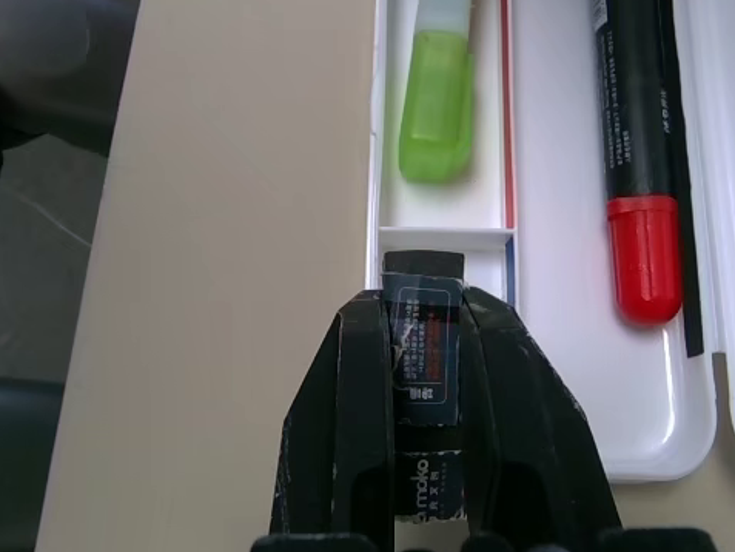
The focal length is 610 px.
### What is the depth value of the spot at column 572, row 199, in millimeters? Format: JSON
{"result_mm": 170}

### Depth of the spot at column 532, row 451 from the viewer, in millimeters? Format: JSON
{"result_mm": 80}

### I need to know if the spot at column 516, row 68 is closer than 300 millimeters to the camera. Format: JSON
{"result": true}

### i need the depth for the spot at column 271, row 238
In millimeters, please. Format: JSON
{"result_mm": 174}

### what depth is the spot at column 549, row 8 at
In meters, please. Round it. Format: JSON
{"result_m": 0.19}

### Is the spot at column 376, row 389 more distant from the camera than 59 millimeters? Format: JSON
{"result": true}

